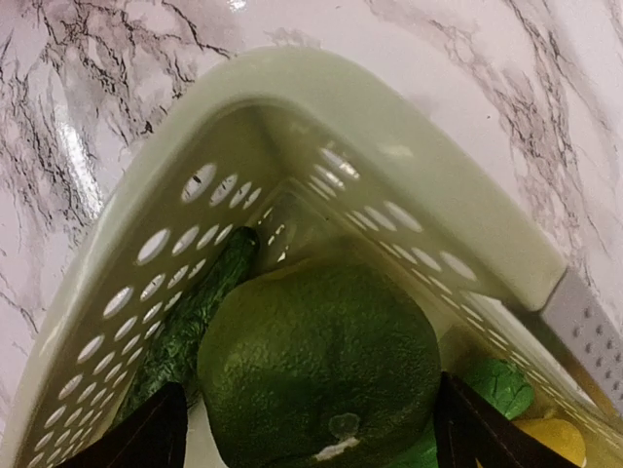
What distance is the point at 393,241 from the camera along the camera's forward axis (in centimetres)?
8.5

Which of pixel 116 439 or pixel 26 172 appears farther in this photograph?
pixel 26 172

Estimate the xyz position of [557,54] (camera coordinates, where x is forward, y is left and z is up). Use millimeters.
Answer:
(119, -128, 90)

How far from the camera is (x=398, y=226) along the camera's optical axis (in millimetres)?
67

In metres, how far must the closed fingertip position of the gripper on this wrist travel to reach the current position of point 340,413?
0.02

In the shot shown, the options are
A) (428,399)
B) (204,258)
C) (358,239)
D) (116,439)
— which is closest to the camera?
(116,439)

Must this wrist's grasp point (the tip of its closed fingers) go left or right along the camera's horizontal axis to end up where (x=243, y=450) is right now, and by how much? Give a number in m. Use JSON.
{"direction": "left", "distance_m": 0.017}

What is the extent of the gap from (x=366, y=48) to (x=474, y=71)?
0.160 feet

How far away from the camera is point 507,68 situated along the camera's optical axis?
121 mm

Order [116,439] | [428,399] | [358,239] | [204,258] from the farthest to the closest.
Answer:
[358,239]
[204,258]
[428,399]
[116,439]

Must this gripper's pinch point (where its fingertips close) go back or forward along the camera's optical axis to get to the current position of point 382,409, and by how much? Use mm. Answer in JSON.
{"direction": "back", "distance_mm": 17}

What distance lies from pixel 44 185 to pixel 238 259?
110 millimetres

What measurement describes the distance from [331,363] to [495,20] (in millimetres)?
161

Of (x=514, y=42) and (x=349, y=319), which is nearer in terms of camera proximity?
(x=349, y=319)

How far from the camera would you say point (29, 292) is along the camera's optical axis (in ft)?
0.43

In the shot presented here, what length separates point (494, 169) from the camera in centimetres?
12.5

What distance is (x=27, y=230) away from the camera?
130 mm

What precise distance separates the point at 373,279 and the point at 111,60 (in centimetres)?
14.5

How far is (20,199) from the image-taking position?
0.13 m

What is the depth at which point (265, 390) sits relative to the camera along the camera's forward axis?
3.00 inches

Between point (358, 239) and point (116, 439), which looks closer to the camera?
point (116, 439)

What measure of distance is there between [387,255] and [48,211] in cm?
15.5

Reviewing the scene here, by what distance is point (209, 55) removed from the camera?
0.12 m

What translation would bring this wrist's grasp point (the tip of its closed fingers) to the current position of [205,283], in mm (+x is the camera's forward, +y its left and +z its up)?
(17, 34, 34)

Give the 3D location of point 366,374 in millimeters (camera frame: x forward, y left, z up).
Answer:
(77, -16, -35)

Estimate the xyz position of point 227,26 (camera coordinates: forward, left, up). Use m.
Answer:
(0.122, 0.032, 0.086)

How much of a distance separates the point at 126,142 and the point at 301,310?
105mm
